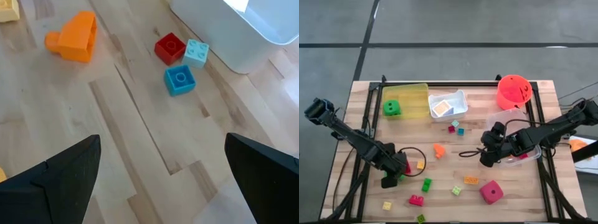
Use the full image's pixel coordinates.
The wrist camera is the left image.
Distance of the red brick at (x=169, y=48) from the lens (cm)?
Looks like 28.9 centimetres.
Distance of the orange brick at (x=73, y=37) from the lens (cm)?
Looks like 25.9 centimetres.
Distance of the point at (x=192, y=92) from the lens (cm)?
Looks like 28.6 centimetres.
